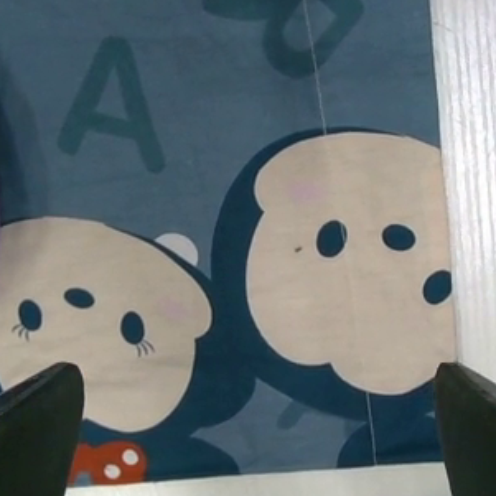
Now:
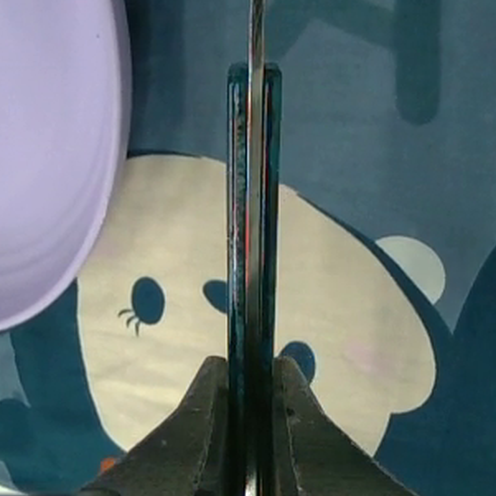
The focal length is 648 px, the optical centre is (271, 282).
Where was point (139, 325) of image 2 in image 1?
[27, 333]
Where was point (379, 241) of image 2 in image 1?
[157, 239]
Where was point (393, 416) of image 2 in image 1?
[196, 340]
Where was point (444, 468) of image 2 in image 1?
[233, 362]
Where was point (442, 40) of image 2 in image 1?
[156, 129]
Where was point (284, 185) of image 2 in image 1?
[96, 221]
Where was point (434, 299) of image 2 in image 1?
[194, 263]
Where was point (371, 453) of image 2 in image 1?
[192, 368]
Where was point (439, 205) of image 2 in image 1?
[181, 212]
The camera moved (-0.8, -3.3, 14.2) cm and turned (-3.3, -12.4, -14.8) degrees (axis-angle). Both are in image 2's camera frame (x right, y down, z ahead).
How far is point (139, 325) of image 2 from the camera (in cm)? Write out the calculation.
Match in image 1: (27, 333)
Lens distortion: small
With the camera's turn undone = (27, 333) rotated by (3.3, 12.4, 14.8) degrees = (176, 251)
Disparity in y = 251 − 325 = -74 px
Pixels from centre = 251 − 282 = -31 px
Depth = (focal length × move down − pixels from centre × move ahead) ÷ disparity = (648 × (-3.3) − (-31) × 14.2) ÷ (-74) = (-2138.4 − (-440.2)) ÷ (-74) = -1698.2 ÷ (-74) = 22.9 cm
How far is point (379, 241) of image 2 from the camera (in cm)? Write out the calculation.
Match in image 1: (157, 239)
Lens distortion: small
With the camera's turn undone = (157, 239) rotated by (3.3, 12.4, 14.8) degrees = (316, 193)
Disparity in x = 316 − 379 = -63 px
Pixels from centre = 316 − 271 = 45 px
Depth = (focal length × move right − pixels from centre × move ahead) ÷ disparity = (648 × (-0.8) − 45 × 14.2) ÷ (-63) = (-518.4 − 639) ÷ (-63) = -1157.4 ÷ (-63) = 18.4 cm
